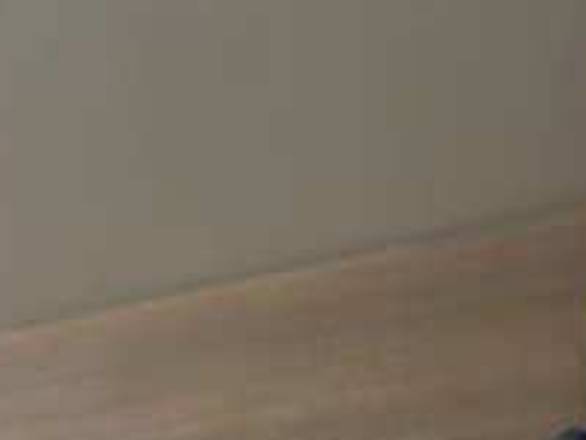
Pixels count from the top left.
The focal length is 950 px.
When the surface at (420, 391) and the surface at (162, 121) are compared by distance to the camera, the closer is the surface at (420, 391).
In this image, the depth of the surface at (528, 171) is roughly 23.9 in.
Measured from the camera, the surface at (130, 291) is 25.9 in away.
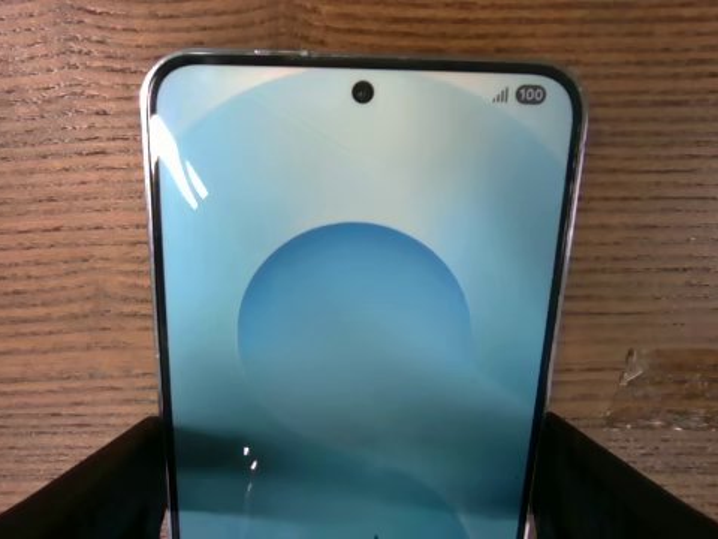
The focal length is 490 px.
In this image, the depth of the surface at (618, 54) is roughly 3.2 in.
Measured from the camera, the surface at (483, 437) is 3.3 in away.
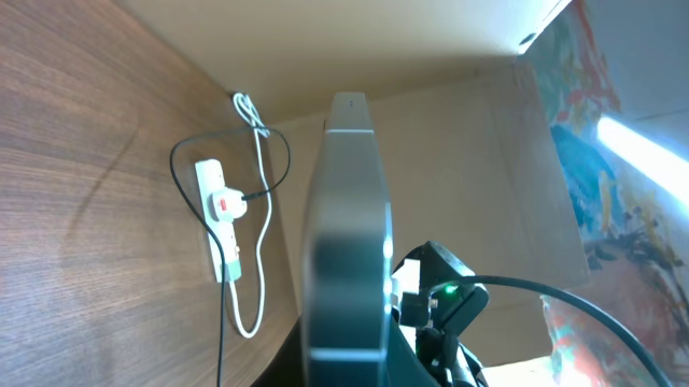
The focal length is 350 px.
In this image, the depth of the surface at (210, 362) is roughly 19.3 in.
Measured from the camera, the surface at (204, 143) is 23.9 in away.
